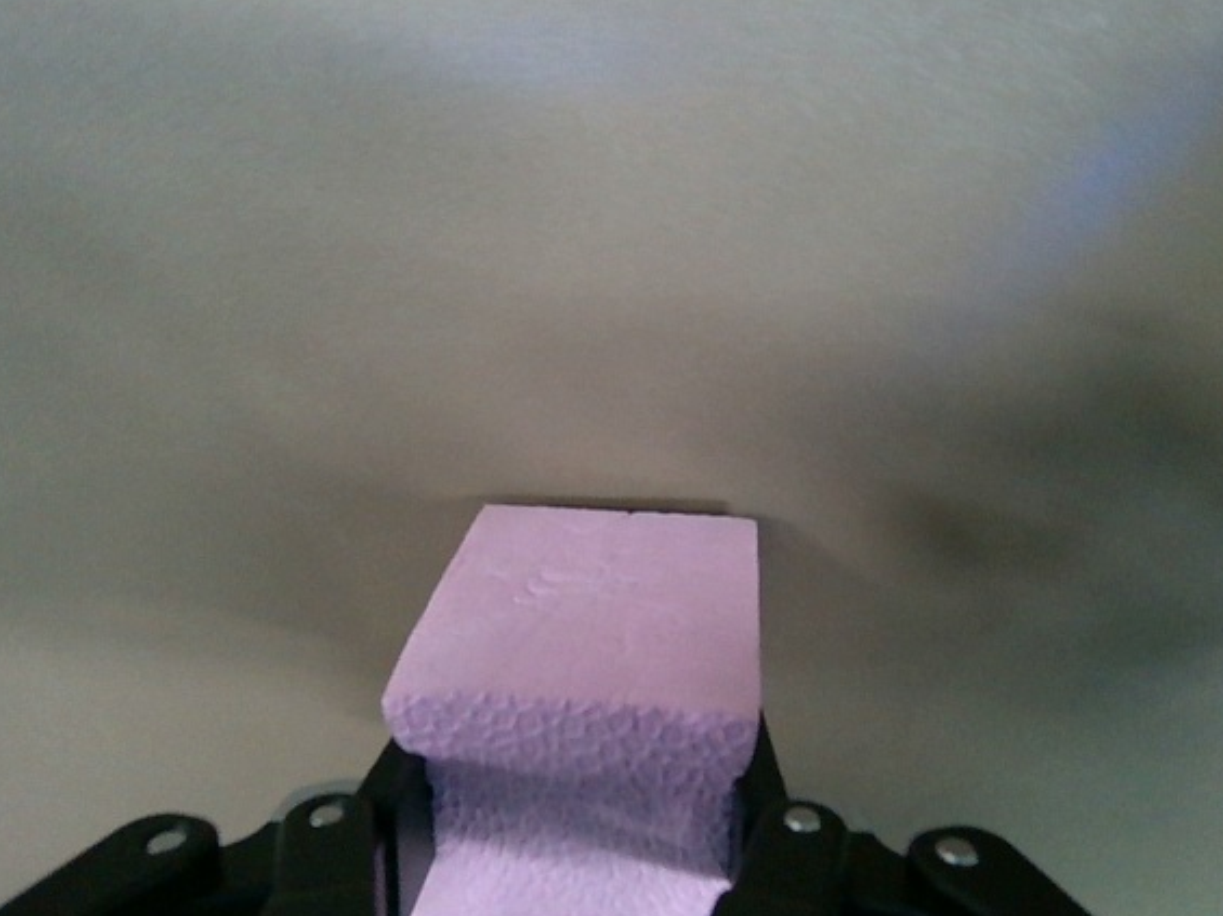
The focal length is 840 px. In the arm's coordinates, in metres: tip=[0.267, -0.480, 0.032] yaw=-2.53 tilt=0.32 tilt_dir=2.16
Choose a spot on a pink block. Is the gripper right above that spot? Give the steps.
Pink block: at (592, 661)
Going straight down, the gripper lands at: (586, 770)
Offset right in the picture: about 0.004 m
Offset up in the picture: about 0.040 m
Picture right, in the arm's axes = (cos(yaw), sin(yaw)) = (cos(-2.53), sin(-2.53)) = (-0.819, -0.574)
Picture up, in the arm's axes = (-sin(yaw), cos(yaw)) = (0.574, -0.819)
Move = offset right * picture right + offset up * picture up = 0.004 * (-0.819, -0.574) + 0.040 * (0.574, -0.819) = (0.020, -0.035) m
Goal = tip + move = (0.267, -0.480) + (0.020, -0.035) = (0.287, -0.515) m
Length of the move = sqrt(0.020^2 + (-0.035)^2) = 0.040 m
Lined up (within 0.02 m)? 0.040 >= 0.02, so no
